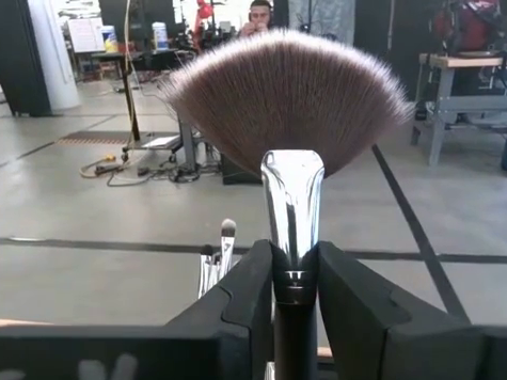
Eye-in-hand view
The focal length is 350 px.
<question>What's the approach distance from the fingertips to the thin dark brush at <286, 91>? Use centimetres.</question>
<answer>Approx. 1.5 centimetres.</answer>
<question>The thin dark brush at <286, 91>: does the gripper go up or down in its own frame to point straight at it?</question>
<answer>Up.</answer>
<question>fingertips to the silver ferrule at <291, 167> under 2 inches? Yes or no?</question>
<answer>Yes</answer>
